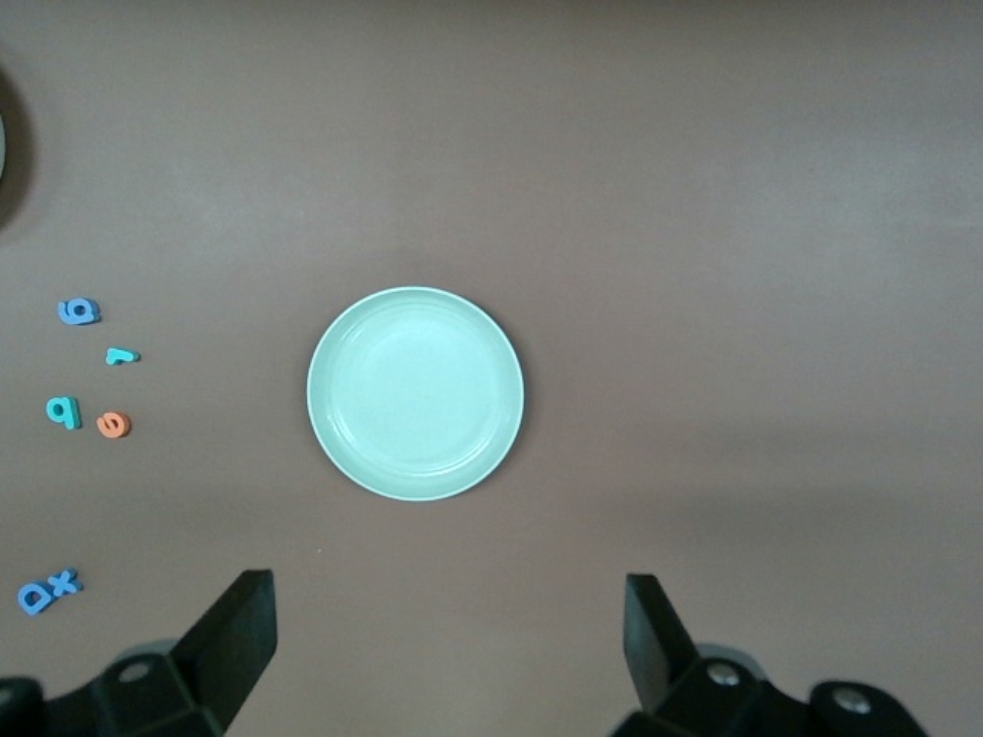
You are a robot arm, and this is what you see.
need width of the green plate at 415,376 19.9 cm.
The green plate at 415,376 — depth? 56.4 cm.
